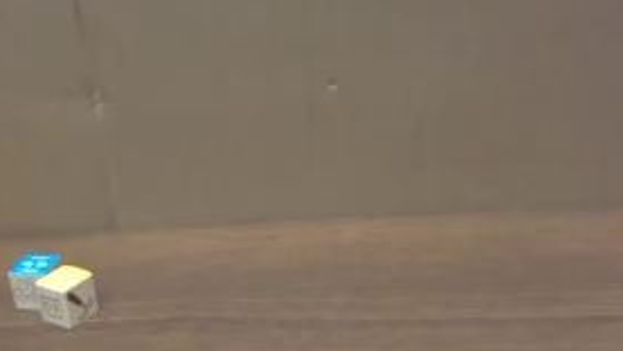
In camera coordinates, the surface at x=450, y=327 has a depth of 18.5in.
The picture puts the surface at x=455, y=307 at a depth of 19.4in.
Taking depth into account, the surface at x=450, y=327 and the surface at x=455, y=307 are 1.0in apart.
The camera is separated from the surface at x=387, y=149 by 24.2in.
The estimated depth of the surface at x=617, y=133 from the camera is 24.2in.
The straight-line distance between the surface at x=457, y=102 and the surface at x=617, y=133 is 4.8in.
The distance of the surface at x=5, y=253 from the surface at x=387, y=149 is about 13.2in.
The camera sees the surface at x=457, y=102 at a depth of 23.7in.
